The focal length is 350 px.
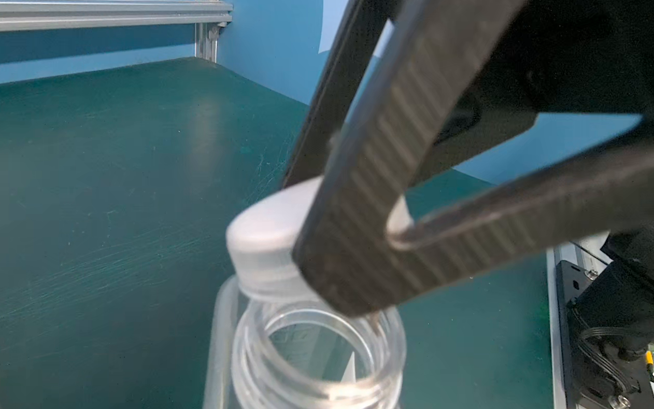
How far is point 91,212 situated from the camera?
0.979 ft

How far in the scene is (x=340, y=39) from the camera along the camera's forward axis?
0.10 m

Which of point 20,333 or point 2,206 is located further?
point 2,206

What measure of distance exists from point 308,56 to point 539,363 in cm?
55.4

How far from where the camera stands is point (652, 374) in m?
0.31

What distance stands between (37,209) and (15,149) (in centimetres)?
10.2

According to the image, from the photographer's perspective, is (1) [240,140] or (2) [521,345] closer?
(2) [521,345]

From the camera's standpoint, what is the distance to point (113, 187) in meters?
0.33

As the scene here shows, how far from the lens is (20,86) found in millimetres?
444

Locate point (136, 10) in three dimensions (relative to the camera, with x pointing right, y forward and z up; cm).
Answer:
(-29.3, 54.2, 27.5)

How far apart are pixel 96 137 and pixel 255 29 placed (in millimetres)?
384

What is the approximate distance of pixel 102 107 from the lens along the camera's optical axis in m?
0.45

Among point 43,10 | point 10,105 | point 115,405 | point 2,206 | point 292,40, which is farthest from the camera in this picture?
point 292,40

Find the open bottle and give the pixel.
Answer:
(313,373)

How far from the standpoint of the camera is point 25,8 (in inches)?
16.78

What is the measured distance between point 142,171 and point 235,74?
0.35m

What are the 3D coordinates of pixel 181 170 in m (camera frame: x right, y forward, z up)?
(-0.160, 0.381, 0.033)

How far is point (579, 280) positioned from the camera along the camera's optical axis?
39.1 centimetres
